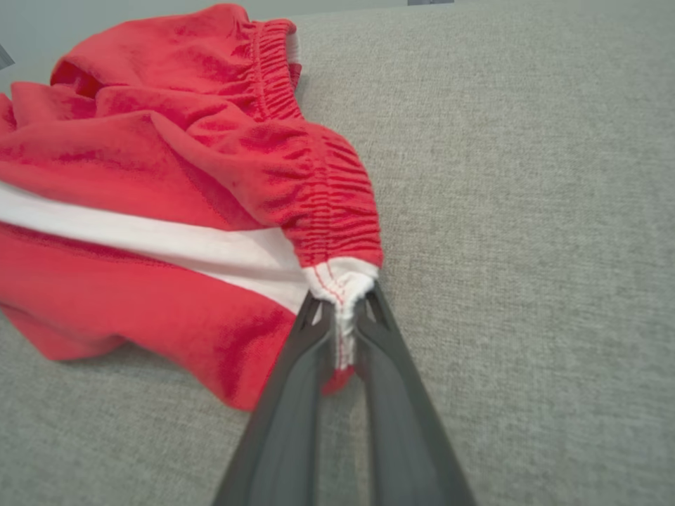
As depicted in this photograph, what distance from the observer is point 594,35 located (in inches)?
7.81

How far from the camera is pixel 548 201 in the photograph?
12.8 centimetres

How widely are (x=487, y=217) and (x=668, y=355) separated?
65 millimetres

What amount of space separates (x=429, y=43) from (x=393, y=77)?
0.05m

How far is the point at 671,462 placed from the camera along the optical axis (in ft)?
0.27

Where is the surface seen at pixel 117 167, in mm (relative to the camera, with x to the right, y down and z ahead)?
(-89, -35, 137)

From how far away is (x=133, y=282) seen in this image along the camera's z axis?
0.405 feet

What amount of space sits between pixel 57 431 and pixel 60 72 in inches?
7.43

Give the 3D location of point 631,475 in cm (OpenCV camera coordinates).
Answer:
(7.2, 5.4, 8.2)

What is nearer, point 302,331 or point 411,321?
point 302,331

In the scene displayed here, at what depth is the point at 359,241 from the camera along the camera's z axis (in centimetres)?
10.0

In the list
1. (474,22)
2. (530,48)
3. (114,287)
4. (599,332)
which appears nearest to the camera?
(599,332)

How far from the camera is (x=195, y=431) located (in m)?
0.10

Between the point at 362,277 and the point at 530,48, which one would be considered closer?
the point at 362,277

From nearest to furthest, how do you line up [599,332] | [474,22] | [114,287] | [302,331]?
[302,331] < [599,332] < [114,287] < [474,22]

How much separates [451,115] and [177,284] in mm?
142

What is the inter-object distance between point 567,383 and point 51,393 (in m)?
0.17

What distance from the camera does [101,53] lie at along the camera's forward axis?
185mm

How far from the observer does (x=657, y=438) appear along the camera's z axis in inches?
3.35

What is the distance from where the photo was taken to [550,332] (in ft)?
0.34

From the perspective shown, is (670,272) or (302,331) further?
(670,272)

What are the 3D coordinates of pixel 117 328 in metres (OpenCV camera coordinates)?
(-0.072, 0.025, 0.111)

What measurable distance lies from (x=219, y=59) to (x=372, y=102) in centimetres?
8.4
